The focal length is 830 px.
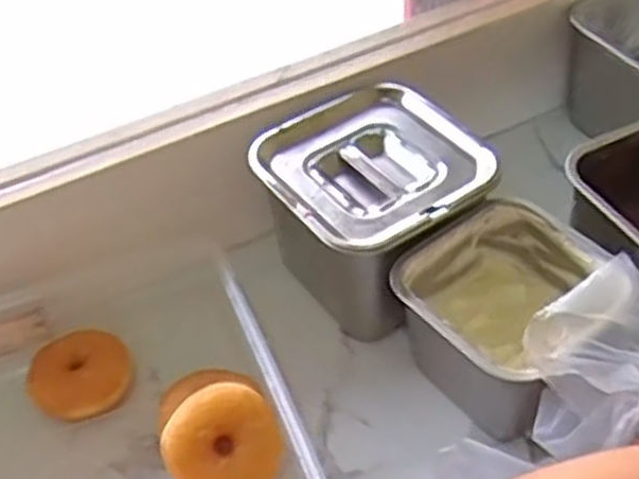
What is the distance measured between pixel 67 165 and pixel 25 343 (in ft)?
0.417

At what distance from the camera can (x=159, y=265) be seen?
655 millimetres

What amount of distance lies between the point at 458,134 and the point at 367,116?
2.79 inches

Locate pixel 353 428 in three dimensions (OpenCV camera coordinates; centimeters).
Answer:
(2.2, 12.4, 54.8)

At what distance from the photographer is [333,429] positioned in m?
0.548

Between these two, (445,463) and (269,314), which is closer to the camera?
(445,463)

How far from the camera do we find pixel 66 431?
1.803 ft

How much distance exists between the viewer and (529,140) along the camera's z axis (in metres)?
0.709

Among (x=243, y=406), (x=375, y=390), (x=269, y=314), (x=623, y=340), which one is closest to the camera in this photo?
(x=623, y=340)

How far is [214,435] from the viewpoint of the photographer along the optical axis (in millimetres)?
503

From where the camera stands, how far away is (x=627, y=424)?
0.438 meters

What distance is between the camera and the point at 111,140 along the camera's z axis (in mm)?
585

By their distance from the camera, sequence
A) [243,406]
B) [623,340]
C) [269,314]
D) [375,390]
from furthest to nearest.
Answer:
[269,314], [375,390], [243,406], [623,340]

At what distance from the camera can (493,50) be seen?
2.399ft

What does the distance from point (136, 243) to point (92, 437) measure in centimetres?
16.8

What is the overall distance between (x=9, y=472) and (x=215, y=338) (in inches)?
6.50

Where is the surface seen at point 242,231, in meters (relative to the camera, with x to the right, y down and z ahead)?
(-0.060, -0.006, 0.651)

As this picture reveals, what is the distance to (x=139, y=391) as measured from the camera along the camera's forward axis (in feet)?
1.893

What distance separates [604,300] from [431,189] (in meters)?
0.134

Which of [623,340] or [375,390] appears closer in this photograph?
[623,340]

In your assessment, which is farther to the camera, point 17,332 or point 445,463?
point 17,332

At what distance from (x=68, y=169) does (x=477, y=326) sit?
0.962 feet

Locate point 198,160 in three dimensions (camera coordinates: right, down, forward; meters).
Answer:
(-0.095, -0.062, 0.657)
